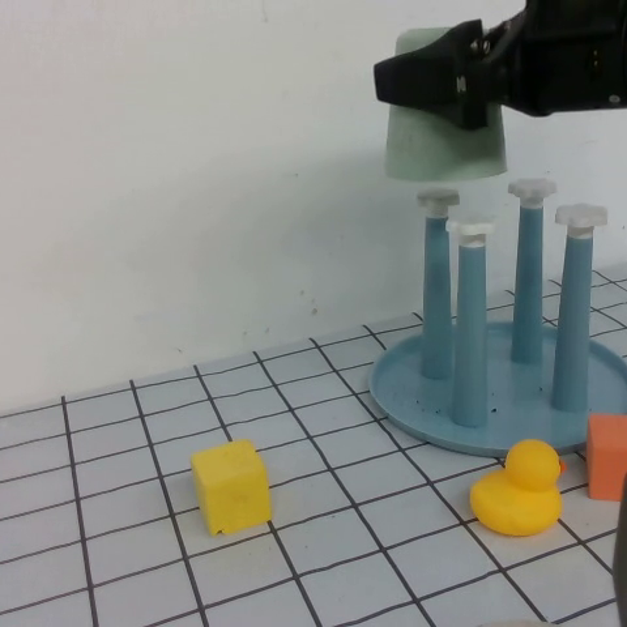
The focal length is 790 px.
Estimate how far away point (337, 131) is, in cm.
60.3
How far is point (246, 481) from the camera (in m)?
0.426
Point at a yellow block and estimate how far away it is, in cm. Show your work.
Pixel: (229, 470)
Endpoints: (220, 446), (244, 528)
Apparent size = √((244 - 220)² + (528 - 446)²) = 85 px
Physical size ≈ 4.6 cm
Distance from the camera = focal length × physical size / apparent size = 790 × 4.6 / 85 = 42.8 cm
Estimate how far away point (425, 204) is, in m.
0.530
